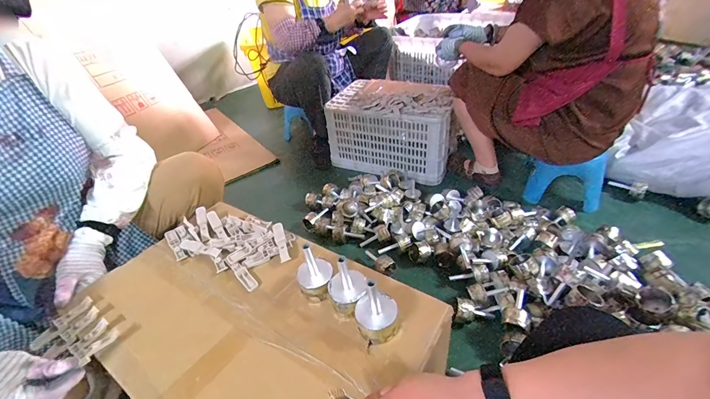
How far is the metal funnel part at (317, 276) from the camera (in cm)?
54.1
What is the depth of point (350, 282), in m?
0.483
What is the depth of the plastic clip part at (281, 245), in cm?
65.2
